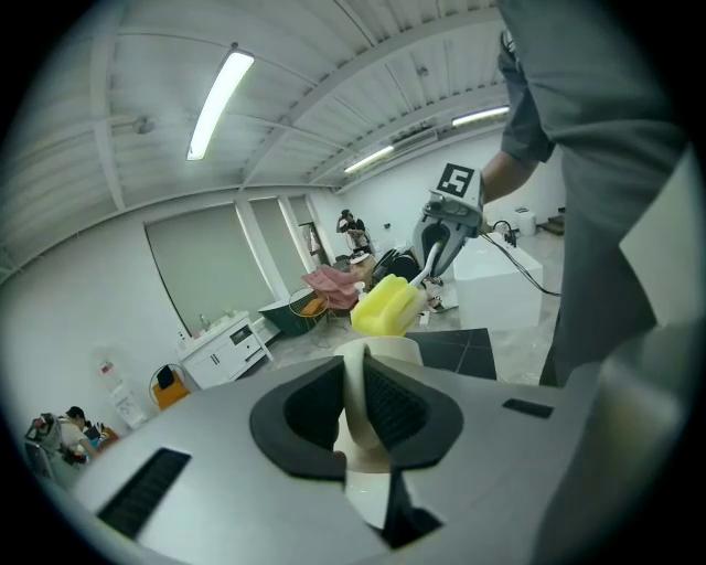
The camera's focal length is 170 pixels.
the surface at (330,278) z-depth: 285.0 cm
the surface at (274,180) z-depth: 287.9 cm
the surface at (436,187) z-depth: 23.4 cm
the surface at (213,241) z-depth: 219.4 cm
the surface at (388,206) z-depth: 447.7 cm
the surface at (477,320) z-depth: 129.7 cm
